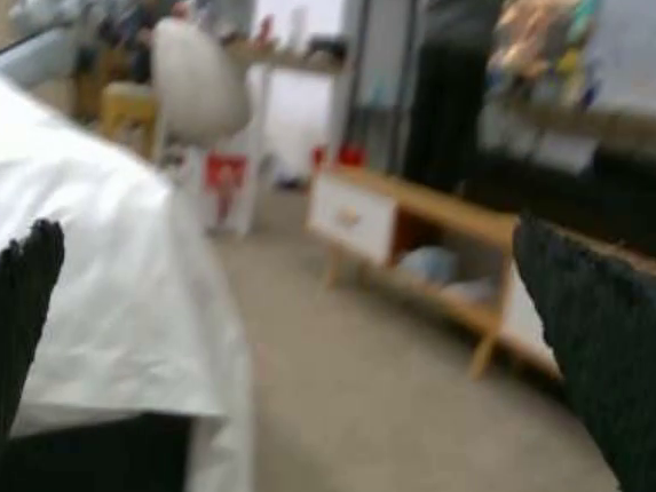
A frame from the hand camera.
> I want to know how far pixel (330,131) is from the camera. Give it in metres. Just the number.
3.91
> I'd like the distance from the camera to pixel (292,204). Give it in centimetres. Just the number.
383
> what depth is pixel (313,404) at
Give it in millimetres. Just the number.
1522
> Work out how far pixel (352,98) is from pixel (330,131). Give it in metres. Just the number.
0.38
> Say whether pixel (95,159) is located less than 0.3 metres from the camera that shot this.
No.
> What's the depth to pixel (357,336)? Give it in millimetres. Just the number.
2006
